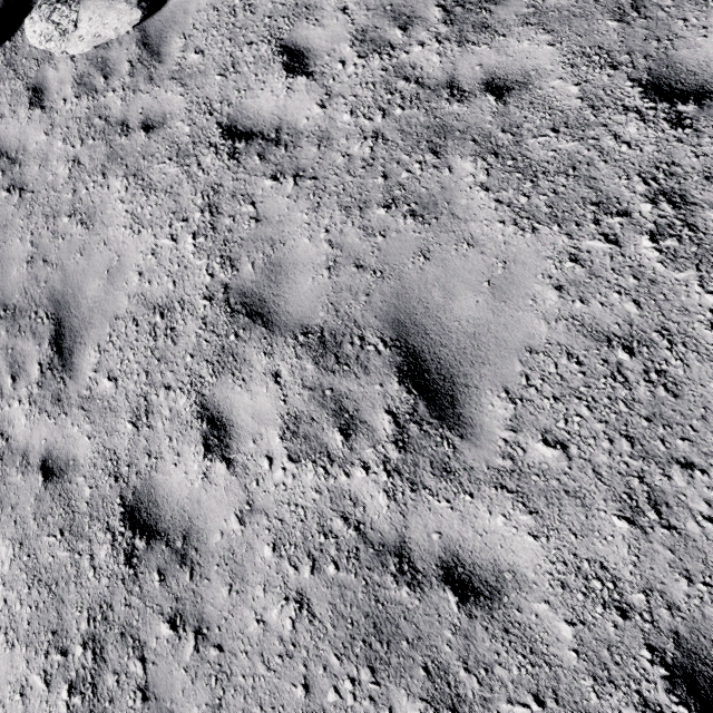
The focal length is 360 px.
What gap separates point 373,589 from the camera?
2.54m

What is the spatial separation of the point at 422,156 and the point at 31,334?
16.0 feet

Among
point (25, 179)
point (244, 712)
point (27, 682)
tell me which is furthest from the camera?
point (25, 179)

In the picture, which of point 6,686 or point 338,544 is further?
point 6,686

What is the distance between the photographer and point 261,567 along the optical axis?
2805 mm

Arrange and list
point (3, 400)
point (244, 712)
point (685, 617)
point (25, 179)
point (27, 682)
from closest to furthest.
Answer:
point (685, 617) < point (244, 712) < point (27, 682) < point (3, 400) < point (25, 179)

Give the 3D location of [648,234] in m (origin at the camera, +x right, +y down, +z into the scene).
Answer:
(2.19, -0.91, 2.66)

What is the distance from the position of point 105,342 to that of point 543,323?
14.1 feet

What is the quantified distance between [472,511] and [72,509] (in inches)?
147

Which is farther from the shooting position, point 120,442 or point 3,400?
point 3,400

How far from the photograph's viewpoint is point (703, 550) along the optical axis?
211 centimetres

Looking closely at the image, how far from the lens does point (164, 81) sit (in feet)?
15.0

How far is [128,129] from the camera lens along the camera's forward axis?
15.1 feet

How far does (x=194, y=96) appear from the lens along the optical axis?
4.39m

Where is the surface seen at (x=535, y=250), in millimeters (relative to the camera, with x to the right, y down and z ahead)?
(1430, -851, 2852)

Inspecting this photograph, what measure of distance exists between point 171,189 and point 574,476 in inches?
191

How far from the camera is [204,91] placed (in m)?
4.36

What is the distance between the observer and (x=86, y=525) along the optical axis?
11.1ft

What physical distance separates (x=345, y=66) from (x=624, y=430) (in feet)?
14.3

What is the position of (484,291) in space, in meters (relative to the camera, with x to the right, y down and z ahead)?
(1.03, -0.52, 2.87)

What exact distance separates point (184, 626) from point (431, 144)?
4678 millimetres

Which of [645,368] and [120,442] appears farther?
[120,442]

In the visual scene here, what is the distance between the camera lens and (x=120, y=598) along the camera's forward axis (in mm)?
3051
